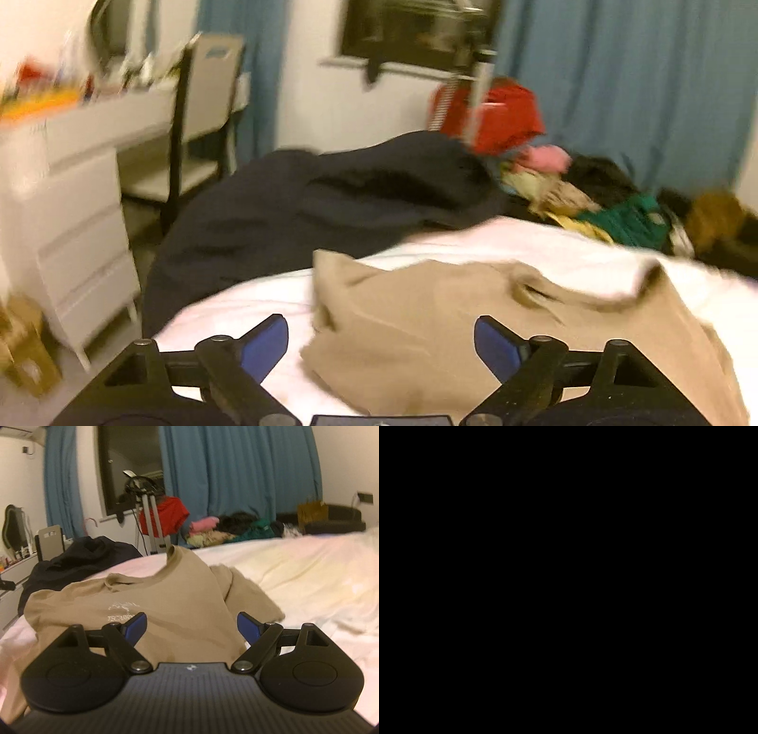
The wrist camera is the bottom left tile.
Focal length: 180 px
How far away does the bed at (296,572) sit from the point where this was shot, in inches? Approximately 14.5 in.
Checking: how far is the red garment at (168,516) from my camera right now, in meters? Approximately 1.189 m.
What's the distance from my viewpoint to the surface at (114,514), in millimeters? Approximately 1664 mm.
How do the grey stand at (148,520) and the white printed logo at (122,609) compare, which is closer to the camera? The white printed logo.
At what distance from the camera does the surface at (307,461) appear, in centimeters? Approximately 127.5 cm.
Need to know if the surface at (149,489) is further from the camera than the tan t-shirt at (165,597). Yes.
